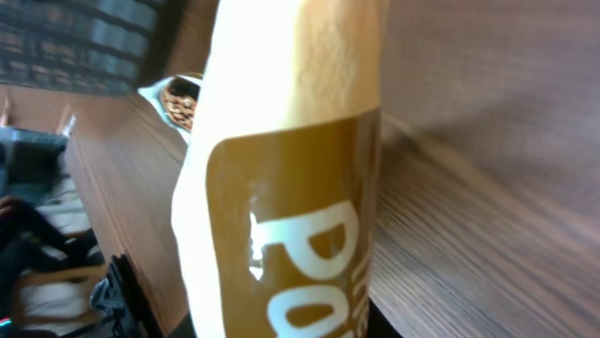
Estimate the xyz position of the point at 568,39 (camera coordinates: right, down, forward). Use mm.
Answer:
(146, -70, 180)

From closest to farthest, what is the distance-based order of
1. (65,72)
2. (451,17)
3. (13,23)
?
(451,17)
(13,23)
(65,72)

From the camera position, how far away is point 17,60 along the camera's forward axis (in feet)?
1.082

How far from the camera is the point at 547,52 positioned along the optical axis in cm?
18.5

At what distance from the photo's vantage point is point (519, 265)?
185 millimetres

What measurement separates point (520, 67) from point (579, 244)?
10.1 cm

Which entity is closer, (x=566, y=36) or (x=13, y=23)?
(x=566, y=36)

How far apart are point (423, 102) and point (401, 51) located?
0.043 m

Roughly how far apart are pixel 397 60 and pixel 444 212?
11.3 cm

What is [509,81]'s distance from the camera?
19.5 centimetres

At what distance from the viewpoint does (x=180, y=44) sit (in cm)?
44.0

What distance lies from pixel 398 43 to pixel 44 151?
12.662ft

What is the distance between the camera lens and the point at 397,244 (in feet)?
0.752

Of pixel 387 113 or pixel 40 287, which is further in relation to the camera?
pixel 40 287

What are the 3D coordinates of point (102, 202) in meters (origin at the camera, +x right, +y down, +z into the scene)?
(-0.351, 0.059, 0.567)

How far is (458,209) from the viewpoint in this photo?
0.680 ft

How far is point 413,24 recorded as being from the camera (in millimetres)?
235

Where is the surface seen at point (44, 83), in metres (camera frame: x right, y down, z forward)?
(-0.297, -0.100, 0.367)

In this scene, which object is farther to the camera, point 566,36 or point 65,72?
point 65,72

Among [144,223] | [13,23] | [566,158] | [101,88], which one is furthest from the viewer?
[144,223]

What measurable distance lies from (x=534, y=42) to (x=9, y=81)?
481mm

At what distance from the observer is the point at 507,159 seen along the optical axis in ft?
0.633

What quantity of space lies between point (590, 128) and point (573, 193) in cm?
3.4
